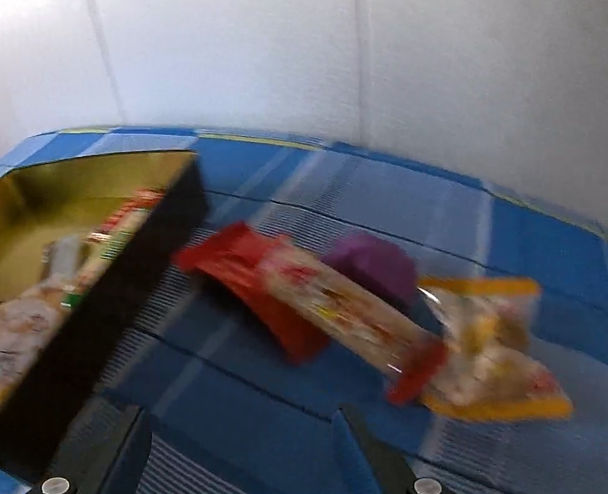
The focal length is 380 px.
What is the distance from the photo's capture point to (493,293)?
0.672 feet

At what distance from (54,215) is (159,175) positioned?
144 mm

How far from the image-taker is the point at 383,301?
0.213 m

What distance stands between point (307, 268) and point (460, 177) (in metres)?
0.234

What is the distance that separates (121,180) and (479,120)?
371 millimetres

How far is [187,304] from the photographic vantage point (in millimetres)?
236

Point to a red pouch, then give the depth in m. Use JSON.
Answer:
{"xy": [242, 281], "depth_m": 0.231}

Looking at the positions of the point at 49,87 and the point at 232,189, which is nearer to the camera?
the point at 232,189

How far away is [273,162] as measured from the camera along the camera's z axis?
38.5cm

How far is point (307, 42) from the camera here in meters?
0.385

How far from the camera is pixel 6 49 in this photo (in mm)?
531

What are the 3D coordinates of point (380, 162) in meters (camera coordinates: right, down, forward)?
(0.078, -0.086, 0.372)

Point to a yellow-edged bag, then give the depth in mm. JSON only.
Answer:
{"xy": [489, 354], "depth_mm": 168}

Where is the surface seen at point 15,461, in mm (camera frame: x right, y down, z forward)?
(-138, 101, 122)

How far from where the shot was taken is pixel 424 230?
293mm

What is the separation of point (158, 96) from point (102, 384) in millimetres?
452

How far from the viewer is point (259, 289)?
223 millimetres

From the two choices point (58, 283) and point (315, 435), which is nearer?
point (315, 435)

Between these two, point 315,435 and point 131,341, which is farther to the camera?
point 131,341
